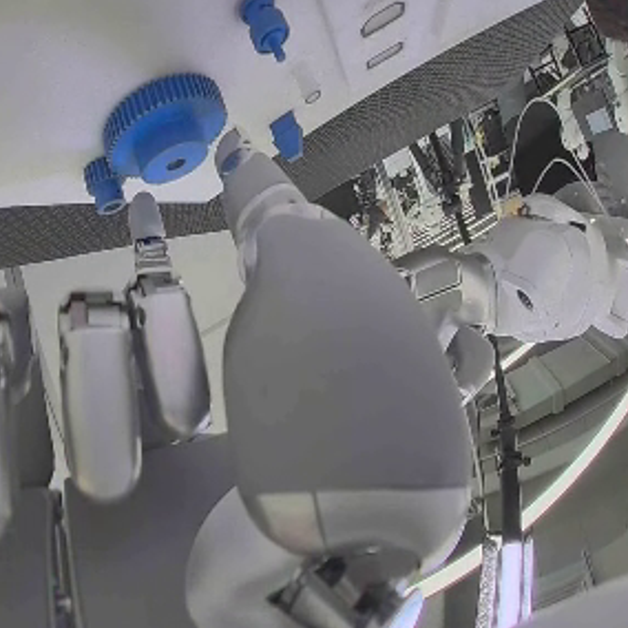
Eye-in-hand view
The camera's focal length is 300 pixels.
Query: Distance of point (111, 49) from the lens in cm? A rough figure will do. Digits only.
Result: 7
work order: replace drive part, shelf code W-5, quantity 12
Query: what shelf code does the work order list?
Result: it's W-5
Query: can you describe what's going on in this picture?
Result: a grey robotic hand is reaching toward a large blue gear on a white surface, with a few smaller blue parts nearby. on the right there's another white and grey robotic part, and behind it a cluttered background with cables, stands and a bright curved strip.
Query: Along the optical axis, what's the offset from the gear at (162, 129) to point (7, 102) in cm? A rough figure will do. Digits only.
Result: -5
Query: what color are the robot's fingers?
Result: they're a silvery grey.
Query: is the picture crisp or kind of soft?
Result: it's kind of soft and grainy, with the fine details a bit smeared.
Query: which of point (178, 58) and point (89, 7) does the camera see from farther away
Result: point (178, 58)
